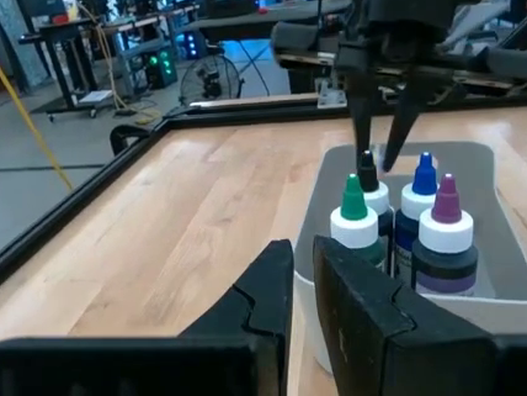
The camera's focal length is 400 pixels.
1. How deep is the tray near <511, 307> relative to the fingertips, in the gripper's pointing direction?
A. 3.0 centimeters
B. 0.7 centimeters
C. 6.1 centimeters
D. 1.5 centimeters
C. 6.1 centimeters
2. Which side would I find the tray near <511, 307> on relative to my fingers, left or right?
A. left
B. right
B. right
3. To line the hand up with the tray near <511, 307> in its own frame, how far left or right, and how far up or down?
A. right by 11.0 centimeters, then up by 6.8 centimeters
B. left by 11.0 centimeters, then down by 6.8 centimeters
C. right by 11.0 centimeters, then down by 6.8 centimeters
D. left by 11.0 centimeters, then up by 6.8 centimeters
C. right by 11.0 centimeters, then down by 6.8 centimeters
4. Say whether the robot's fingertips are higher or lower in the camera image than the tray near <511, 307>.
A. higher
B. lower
A. higher
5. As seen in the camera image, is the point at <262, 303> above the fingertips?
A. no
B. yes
A. no
